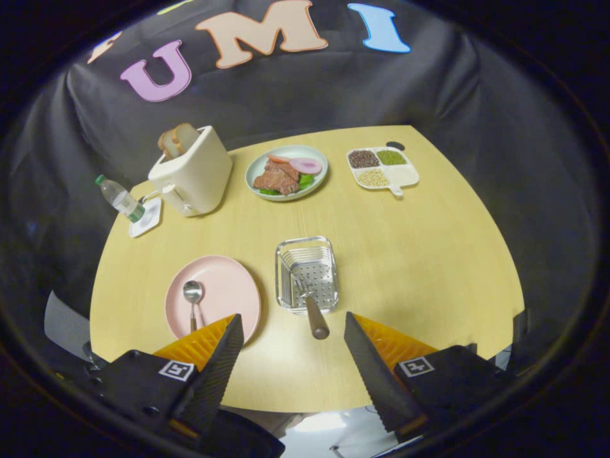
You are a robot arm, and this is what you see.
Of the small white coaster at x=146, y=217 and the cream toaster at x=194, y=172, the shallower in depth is the cream toaster.
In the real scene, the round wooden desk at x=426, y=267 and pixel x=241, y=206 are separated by 43.1 centimeters, point to point.
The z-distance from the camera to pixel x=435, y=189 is 43.5 centimeters.
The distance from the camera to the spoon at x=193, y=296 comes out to 34.0 centimeters.
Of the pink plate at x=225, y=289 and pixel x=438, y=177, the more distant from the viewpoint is pixel x=438, y=177.
